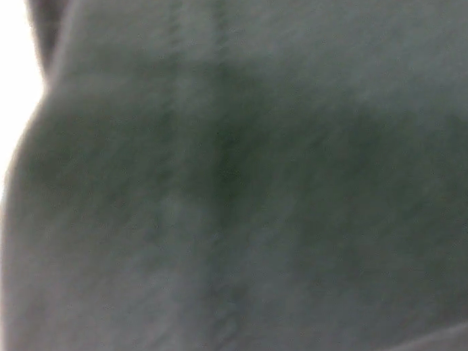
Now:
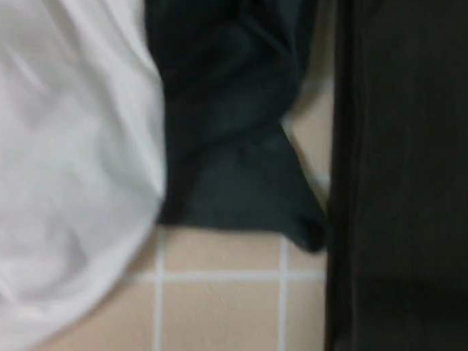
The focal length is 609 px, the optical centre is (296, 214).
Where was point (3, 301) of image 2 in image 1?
out of view
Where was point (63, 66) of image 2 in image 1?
out of view
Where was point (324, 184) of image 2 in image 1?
out of view
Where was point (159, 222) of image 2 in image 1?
out of view
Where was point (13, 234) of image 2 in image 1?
out of view
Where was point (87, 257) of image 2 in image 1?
out of view
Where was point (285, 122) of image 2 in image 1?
out of view
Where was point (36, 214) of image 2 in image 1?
out of view
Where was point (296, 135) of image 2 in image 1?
out of view
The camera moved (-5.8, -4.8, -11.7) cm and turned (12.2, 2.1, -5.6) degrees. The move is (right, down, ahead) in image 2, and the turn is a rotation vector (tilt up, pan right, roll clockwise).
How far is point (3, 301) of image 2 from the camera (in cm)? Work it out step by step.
In image 1: out of view, so can't triangulate
Depth by eye: about 21.9 cm
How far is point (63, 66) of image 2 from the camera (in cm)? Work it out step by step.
In image 1: out of view, so can't triangulate
Depth by eye: about 18.2 cm
